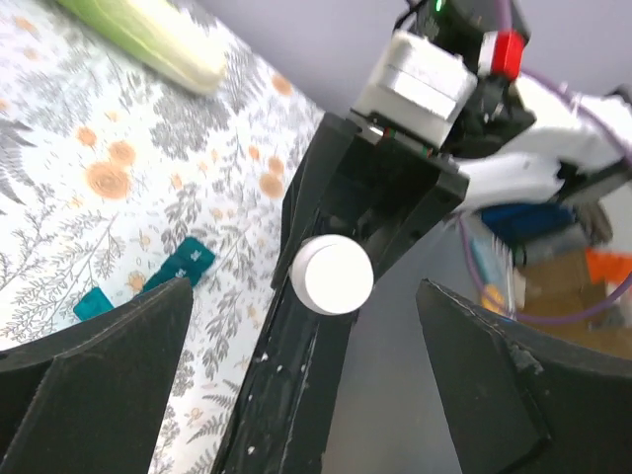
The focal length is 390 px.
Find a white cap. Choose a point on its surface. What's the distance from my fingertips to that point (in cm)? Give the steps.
Where the fingertips would meet: pixel (304, 287), depth ≈ 14.9 cm
White cap: pixel (332, 271), depth ≈ 21.7 cm
Ahead = object depth − fingertip depth = 21.7 − 14.9 = 6.8 cm
Right of the fingertips ≈ 1.5 cm
Down from the fingertips ≈ -0.1 cm
Straight-line distance = √(ahead² + right² + down²) = √(6.8² + 1.5² + (-0.1)²) = 7.0 cm
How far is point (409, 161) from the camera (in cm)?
23.8
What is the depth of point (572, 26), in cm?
56.1
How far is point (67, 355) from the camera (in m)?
0.07
